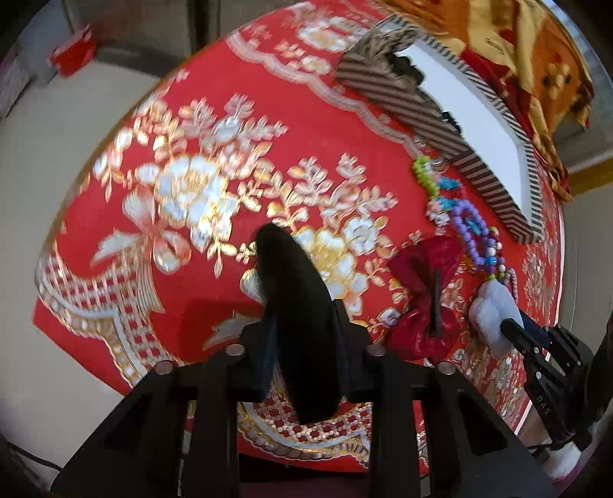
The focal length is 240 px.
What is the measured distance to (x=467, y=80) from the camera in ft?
0.792

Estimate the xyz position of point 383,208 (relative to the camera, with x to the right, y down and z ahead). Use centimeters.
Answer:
(6.2, -3.3, 17.5)

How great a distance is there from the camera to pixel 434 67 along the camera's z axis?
237 millimetres

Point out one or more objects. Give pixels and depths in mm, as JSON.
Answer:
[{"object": "black velvet bow", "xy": [297, 307], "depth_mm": 117}]

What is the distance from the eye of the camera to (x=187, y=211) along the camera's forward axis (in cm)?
14.2

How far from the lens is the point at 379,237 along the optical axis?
0.171m

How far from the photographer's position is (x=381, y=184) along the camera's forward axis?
0.585ft

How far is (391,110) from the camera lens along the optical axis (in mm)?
188

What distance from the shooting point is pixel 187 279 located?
0.136 metres

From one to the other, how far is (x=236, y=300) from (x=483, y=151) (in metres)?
0.342

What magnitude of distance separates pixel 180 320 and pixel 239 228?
0.234 feet

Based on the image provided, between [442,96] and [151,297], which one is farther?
[442,96]

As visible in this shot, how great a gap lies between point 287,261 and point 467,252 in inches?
6.81

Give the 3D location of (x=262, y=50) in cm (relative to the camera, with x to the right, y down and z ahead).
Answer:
(-4.1, -19.8, 16.9)

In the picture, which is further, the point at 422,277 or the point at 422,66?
the point at 422,66

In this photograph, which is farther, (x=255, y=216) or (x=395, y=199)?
(x=395, y=199)

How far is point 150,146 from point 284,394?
0.664ft

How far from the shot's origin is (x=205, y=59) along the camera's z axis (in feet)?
0.481
